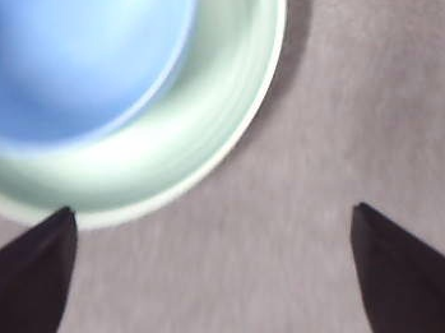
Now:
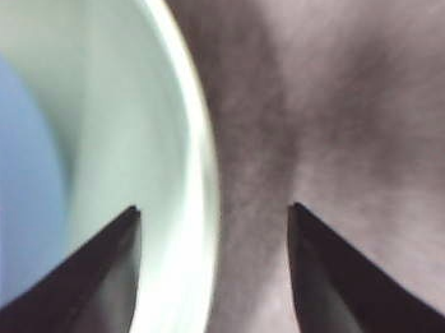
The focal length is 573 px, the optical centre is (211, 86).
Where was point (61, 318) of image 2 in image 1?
on the gripper
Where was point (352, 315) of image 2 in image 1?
on the gripper
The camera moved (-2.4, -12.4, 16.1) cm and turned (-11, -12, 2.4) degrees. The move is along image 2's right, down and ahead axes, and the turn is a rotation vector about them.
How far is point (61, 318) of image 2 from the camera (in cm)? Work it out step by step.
Match in image 1: it moves with the camera, so can't triangulate
Depth ≈ 7.9 cm
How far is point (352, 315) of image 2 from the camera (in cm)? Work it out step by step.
Match in image 1: it moves with the camera, so can't triangulate
Depth ≈ 8.0 cm
